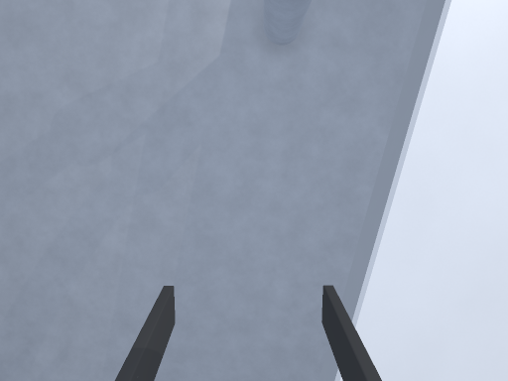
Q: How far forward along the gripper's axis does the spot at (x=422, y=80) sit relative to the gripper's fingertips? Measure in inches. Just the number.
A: 2.2
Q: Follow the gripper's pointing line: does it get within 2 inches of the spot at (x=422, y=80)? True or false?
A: false
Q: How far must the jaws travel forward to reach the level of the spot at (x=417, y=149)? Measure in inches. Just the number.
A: 2.1
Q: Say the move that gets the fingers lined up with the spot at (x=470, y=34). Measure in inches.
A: 4.0 to the right, 4.1 up
